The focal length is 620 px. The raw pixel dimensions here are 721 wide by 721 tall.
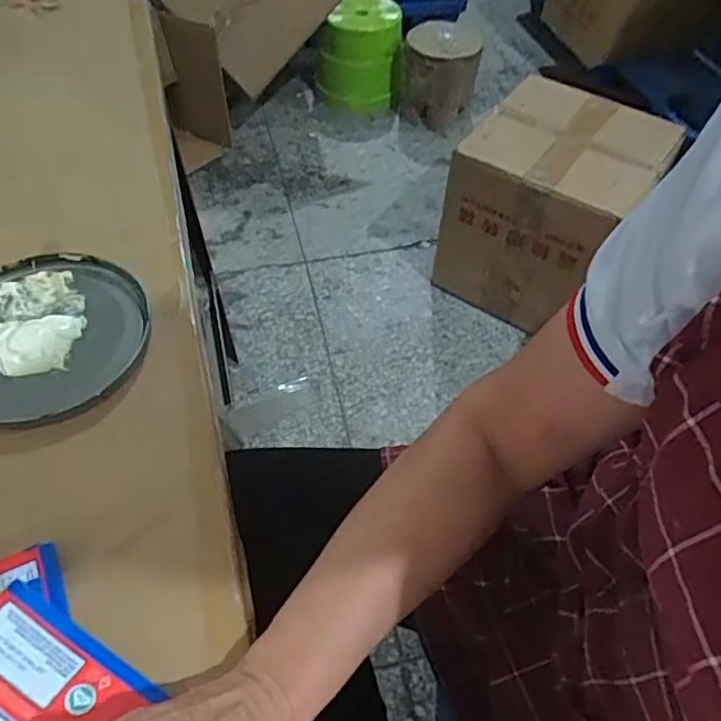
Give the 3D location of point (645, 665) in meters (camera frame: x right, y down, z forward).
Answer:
(0.153, 0.164, 0.333)

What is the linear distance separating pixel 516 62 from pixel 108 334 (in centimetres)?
224.8

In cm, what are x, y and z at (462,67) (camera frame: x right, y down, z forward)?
(32.5, -93.3, 201.1)

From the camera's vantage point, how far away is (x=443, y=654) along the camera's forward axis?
0.497 m

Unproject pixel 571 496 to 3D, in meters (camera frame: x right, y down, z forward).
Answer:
(0.157, 0.101, 0.462)

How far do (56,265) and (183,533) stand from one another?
0.274 m

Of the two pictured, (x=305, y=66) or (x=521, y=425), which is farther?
(x=305, y=66)

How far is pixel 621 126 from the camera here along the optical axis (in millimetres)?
1328

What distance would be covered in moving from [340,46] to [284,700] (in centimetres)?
204.7

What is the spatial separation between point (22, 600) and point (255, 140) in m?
1.843

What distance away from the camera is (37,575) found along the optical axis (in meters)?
0.370

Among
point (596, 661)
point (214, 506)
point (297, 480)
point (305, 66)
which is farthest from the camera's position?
point (305, 66)

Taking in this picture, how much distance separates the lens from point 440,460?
372 millimetres

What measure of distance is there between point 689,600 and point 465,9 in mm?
2484

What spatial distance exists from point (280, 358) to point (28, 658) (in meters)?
1.104

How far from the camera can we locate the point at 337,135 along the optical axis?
2.062m

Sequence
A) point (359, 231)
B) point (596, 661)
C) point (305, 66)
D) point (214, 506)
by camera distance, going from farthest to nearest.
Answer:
point (305, 66) > point (359, 231) > point (214, 506) > point (596, 661)

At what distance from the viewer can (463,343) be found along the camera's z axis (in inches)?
57.41

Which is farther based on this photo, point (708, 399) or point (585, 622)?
point (585, 622)

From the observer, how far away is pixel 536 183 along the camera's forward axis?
1226mm

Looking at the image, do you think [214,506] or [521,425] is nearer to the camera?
[521,425]

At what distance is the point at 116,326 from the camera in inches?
19.79

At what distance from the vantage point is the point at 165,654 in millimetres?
356
